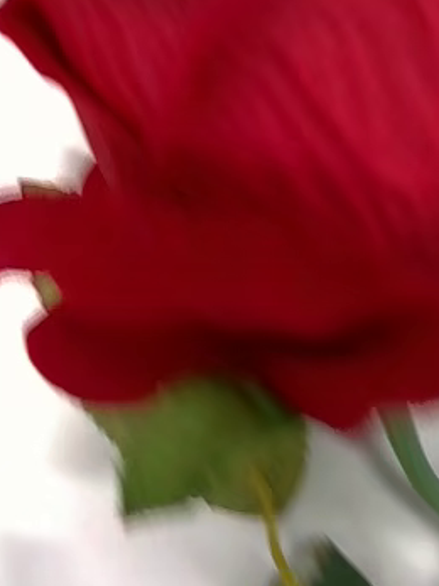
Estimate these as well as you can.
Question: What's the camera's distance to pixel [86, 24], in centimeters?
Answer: 6.1 centimeters

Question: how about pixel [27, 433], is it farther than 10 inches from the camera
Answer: no

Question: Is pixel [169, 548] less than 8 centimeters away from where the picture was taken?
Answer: no

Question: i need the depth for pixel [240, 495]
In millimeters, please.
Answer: 134 millimeters

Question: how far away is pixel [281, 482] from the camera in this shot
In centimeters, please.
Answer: 13.3 centimeters

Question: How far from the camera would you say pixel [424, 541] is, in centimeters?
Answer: 14.1 centimeters

